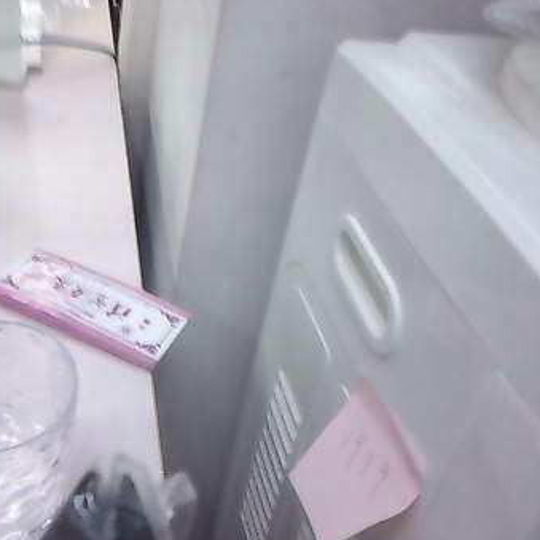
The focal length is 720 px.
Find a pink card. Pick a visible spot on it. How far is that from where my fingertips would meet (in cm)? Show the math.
Where the fingertips would meet: pixel (102, 491), depth ≈ 9.5 cm
Pink card: pixel (88, 303), depth ≈ 50.4 cm
Ahead = object depth − fingertip depth = 50.4 − 9.5 = 40.9 cm
Right of the fingertips ≈ -5.0 cm
Down from the fingertips ≈ 3.3 cm
Straight-line distance = √(ahead² + right² + down²) = √(40.9² + (-5.0)² + 3.3²) = 41.3 cm
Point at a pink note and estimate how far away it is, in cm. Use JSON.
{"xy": [359, 462], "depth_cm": 37.9}
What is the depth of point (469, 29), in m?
0.456
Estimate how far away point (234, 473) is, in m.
0.646
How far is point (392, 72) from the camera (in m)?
0.375
